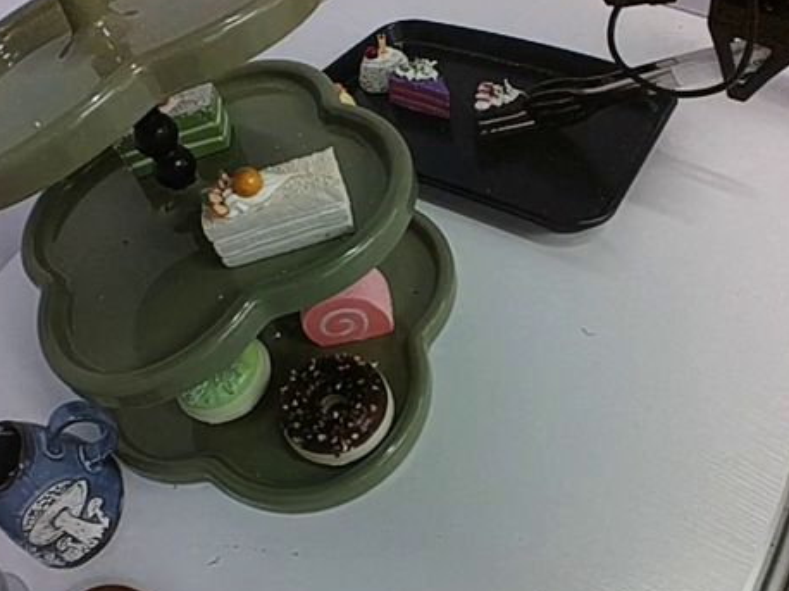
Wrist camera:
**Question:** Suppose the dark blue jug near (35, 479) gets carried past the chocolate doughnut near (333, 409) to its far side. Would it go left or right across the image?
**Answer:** Right

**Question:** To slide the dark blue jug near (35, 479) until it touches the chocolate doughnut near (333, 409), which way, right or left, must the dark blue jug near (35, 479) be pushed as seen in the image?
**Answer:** Right

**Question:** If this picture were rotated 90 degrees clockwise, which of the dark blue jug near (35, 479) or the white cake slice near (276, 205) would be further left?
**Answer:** The dark blue jug

